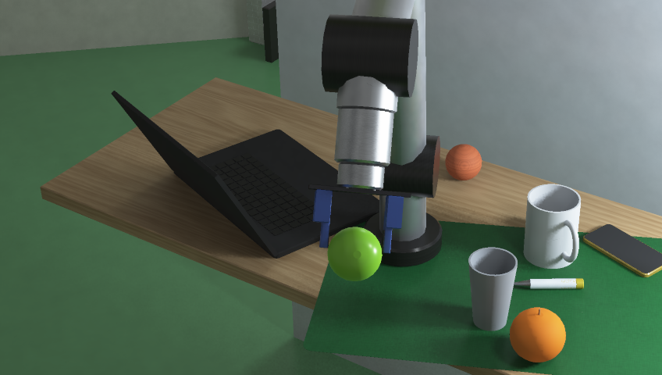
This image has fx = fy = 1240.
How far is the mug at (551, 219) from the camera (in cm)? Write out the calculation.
Real size ≈ 13.9 cm
Opposite edges: (550, 268), (553, 184)
Size in pixels = √((553 − 550)² + (268 − 184)²) = 84 px
Distance = focal length × real size / size in pixels = 1240 × 13.9 / 84 = 205.2 cm
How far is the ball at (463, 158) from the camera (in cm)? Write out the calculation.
Real size ≈ 6.5 cm
Opposite edges: (463, 144), (463, 180)
Size in pixels = 180 − 144 = 36 px
Distance = focal length × real size / size in pixels = 1240 × 6.5 / 36 = 223.9 cm
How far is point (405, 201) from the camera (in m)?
2.00
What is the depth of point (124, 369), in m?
3.19
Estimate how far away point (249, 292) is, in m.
3.45
